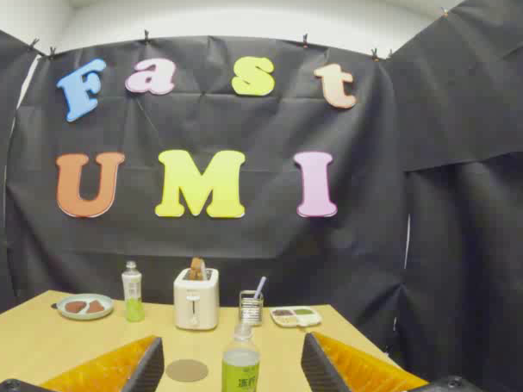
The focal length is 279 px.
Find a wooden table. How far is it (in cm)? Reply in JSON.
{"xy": [39, 341], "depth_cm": 51.2}
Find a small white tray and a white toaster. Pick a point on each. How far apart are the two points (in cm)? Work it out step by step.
Small white tray: at (295, 316), depth ≈ 81.1 cm
White toaster: at (194, 299), depth ≈ 72.7 cm
Gap in the image plane ≈ 31.3 cm
Depth gap = 81.1 - 72.7 = 8.4 cm
Straight-line distance = √(gap in the image plane² + depth gap²) = √(31.3² + 8.4²) = 32.4 cm
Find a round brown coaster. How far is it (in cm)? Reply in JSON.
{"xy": [187, 369], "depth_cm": 51.9}
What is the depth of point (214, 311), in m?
0.748
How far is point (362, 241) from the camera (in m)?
1.050
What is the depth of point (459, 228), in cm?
73.8
